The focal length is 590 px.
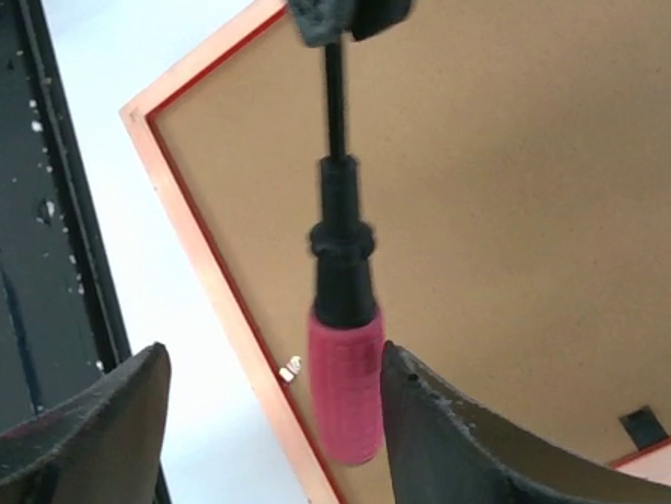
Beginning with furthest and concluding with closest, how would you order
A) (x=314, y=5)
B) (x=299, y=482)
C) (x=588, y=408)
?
(x=299, y=482) → (x=588, y=408) → (x=314, y=5)

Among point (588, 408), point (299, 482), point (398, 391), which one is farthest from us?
point (299, 482)

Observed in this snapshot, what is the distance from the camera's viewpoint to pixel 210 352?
1.203 ft

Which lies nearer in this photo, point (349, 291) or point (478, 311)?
point (349, 291)

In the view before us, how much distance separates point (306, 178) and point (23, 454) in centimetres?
28.4

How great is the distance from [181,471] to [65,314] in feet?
0.45

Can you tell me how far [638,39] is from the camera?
1.013ft

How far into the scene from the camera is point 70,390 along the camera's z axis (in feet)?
1.28

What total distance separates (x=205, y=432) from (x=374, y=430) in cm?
22.5

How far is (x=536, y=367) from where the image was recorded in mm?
304

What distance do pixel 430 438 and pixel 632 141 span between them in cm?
24.9

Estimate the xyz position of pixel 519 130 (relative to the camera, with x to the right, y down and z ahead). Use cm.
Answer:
(9.6, -6.3, 32.0)

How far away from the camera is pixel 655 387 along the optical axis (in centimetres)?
28.8

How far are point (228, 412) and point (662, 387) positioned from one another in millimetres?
235

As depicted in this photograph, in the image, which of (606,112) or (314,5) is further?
(606,112)

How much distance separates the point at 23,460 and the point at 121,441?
0.105ft

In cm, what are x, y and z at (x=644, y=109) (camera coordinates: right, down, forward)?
(15.1, -7.0, 30.4)

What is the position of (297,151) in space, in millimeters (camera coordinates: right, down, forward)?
(-23, -59, 355)

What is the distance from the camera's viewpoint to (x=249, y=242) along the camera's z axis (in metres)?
0.36

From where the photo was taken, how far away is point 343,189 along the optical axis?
0.427 feet

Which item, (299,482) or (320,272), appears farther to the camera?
(299,482)

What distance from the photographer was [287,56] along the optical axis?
36.4 centimetres

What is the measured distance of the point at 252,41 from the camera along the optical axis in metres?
0.37
